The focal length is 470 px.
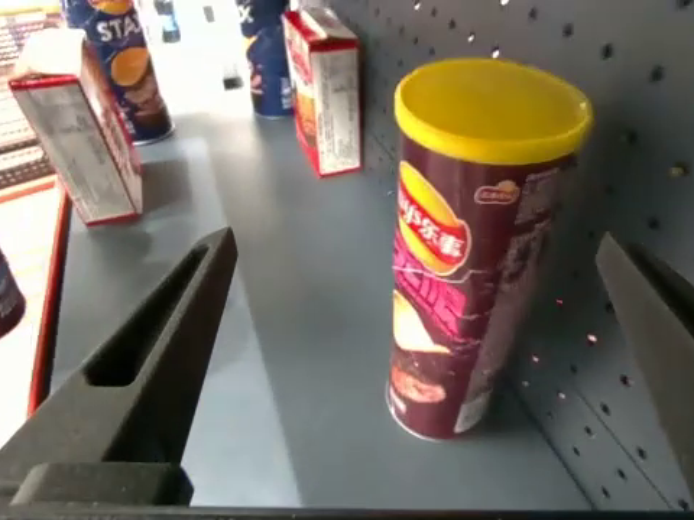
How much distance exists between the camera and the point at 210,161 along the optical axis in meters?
0.525

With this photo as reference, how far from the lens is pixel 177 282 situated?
10.2 cm

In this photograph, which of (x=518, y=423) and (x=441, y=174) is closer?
(x=441, y=174)

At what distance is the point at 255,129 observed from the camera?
1.869ft

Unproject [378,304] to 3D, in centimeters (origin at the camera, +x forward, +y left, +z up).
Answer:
(37.6, -2.5, -3.5)

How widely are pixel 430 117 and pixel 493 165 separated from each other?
0.028m

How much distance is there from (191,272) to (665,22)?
0.170 m

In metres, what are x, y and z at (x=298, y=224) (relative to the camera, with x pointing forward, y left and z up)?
(0.446, 0.044, 0.033)

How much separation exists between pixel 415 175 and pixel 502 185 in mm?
34

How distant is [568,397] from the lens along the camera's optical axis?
0.841 feet

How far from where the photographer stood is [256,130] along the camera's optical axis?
1.859 ft

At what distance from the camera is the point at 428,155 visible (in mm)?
165

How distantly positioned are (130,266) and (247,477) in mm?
215

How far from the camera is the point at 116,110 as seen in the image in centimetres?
46.4

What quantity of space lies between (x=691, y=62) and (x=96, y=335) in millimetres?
388

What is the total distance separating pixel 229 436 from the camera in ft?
1.001

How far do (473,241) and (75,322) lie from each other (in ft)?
1.059

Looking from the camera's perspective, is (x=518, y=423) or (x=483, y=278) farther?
(x=518, y=423)

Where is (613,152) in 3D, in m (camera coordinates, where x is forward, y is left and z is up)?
(0.184, -0.109, 0.044)

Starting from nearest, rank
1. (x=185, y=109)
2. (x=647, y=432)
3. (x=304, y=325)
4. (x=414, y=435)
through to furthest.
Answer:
(x=647, y=432) → (x=414, y=435) → (x=304, y=325) → (x=185, y=109)

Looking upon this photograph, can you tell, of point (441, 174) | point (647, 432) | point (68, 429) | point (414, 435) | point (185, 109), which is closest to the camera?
point (68, 429)

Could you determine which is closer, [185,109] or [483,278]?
[483,278]

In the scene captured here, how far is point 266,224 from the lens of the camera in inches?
17.60
